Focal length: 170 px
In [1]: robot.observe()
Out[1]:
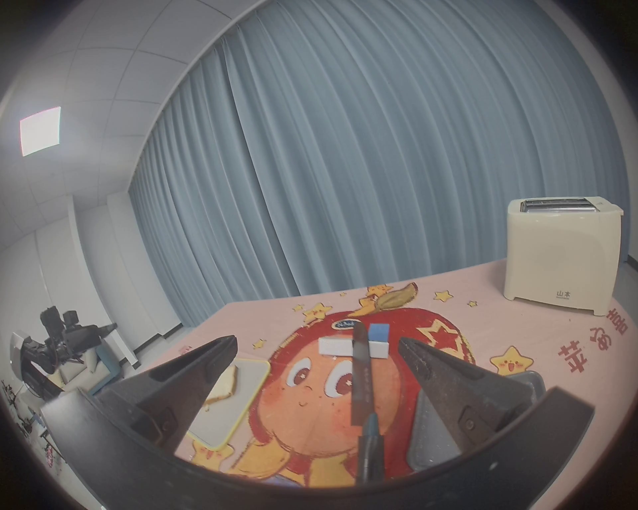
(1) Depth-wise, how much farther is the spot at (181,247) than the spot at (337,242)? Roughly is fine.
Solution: 62 centimetres
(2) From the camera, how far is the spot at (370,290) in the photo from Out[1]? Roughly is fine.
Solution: 46 centimetres
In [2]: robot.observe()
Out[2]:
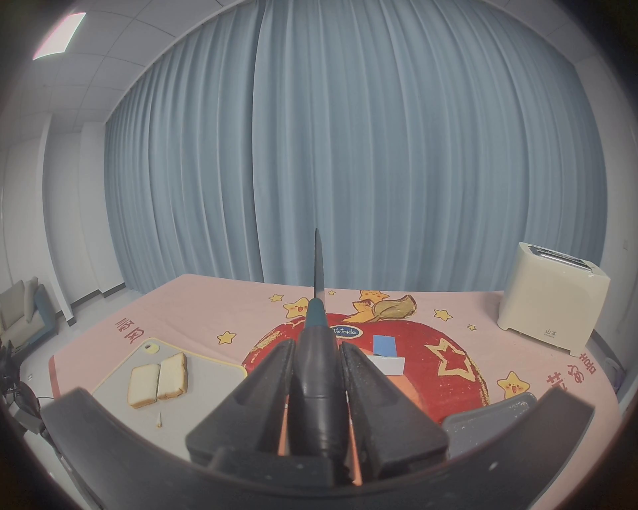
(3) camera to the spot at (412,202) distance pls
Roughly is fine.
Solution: 75 centimetres
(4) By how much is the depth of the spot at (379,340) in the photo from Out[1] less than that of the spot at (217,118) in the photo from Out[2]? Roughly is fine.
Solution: 53 centimetres
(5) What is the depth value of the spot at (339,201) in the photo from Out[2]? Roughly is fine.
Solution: 84 centimetres
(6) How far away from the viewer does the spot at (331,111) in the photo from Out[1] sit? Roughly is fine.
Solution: 74 centimetres
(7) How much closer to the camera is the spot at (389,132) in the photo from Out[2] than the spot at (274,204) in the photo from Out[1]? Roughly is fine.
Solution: 35 centimetres
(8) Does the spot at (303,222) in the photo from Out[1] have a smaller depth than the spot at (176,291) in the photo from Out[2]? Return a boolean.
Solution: false
